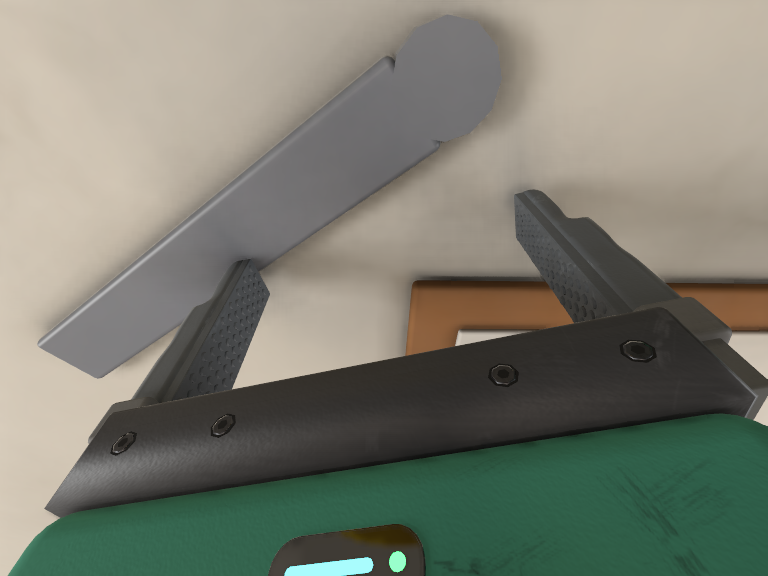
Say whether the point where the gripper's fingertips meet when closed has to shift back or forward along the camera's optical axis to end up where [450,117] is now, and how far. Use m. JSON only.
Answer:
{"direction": "back", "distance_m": 0.030}

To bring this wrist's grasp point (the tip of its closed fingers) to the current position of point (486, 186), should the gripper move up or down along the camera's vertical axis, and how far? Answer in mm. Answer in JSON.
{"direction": "up", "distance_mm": 25}

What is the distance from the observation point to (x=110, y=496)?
0.194ft

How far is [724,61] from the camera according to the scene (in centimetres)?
12.3

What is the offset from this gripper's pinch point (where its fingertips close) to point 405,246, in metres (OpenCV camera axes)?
(0.011, -0.002, 0.011)

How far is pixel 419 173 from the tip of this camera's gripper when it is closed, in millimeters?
34

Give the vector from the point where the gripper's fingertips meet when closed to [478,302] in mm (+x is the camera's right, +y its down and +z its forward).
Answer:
(47, 24, 22)

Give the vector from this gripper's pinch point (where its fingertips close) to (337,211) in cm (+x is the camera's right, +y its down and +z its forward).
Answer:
(-1.8, -1.3, -1.0)

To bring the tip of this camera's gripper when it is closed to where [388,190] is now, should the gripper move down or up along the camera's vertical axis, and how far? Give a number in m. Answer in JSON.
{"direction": "up", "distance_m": 0.023}

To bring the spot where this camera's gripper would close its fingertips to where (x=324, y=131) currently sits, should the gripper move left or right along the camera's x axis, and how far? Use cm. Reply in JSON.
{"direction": "left", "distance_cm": 2.0}

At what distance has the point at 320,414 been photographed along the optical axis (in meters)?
0.061

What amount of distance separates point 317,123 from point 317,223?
1.49 inches

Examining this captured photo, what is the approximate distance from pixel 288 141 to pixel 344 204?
0.098 feet

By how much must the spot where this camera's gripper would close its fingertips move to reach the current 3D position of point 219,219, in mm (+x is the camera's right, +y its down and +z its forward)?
(-65, -10, -9)

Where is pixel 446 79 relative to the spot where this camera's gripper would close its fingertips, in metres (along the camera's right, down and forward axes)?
(0.021, -0.050, -0.036)

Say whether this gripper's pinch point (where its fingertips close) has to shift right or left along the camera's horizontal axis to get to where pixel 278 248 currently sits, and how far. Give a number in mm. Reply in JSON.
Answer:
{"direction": "left", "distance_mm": 44}

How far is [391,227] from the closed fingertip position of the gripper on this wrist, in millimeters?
12

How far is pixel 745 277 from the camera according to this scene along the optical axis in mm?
178

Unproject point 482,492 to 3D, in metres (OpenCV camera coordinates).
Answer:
(0.012, 0.026, 0.045)

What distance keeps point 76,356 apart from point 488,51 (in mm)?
234
